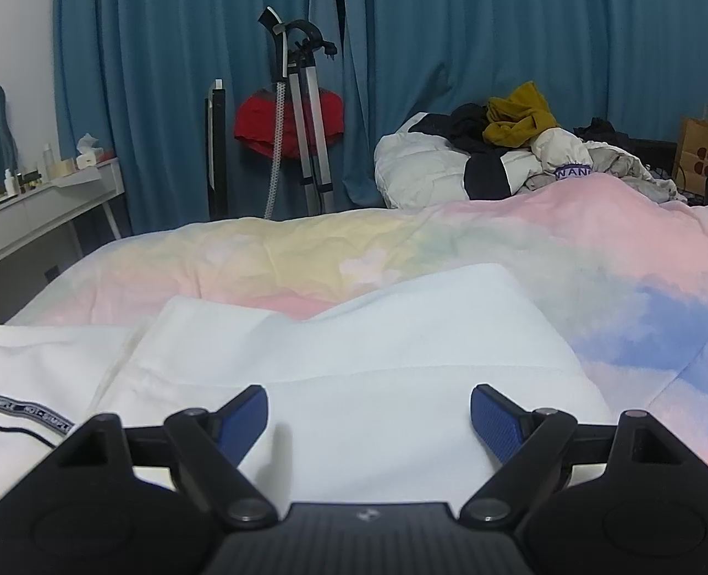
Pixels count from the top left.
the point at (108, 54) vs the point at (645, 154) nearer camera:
The point at (645, 154).
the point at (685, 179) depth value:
1.15 m.
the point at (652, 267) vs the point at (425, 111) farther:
The point at (425, 111).
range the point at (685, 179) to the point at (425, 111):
1.06 m.
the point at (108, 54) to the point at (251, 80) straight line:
0.79 m.
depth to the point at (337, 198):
1.50 m.
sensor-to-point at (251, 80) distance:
1.46 m.
